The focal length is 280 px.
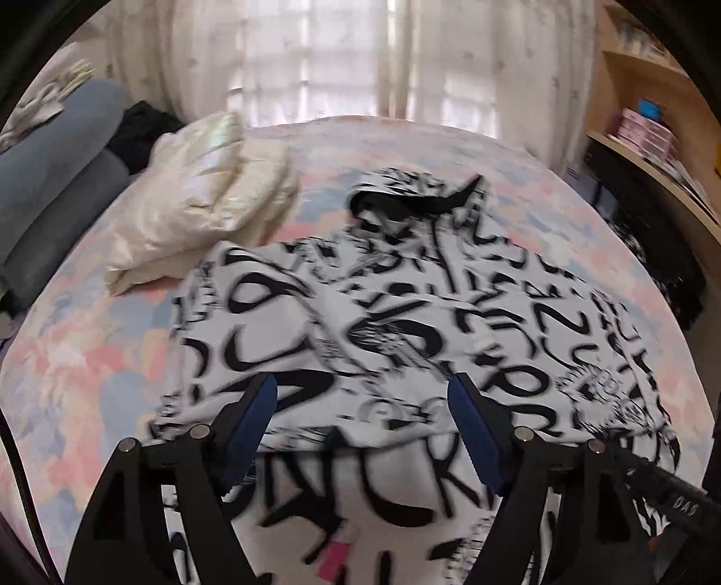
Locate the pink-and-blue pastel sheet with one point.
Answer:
(90, 369)

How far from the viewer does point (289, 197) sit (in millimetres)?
483

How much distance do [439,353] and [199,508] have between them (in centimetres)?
24.7

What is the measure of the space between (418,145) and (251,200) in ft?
2.144

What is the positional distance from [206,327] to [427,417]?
21.9cm

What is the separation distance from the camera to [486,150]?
2.682 ft

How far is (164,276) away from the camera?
0.362m

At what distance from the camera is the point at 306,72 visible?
0.907 meters

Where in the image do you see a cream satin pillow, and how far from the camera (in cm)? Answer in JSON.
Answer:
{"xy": [198, 199], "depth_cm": 28.4}

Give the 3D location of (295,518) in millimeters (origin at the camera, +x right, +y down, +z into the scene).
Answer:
(-49, 167, 166)

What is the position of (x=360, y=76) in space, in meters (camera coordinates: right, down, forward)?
(0.010, -1.014, 0.929)

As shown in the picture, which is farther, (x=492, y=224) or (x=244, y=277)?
(x=492, y=224)

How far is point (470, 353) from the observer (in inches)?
10.11

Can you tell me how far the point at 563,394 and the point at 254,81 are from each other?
59.16 inches

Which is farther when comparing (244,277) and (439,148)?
(439,148)

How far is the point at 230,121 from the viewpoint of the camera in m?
0.324

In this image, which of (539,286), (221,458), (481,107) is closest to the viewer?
(221,458)

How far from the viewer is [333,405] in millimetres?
179

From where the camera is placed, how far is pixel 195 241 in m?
0.299
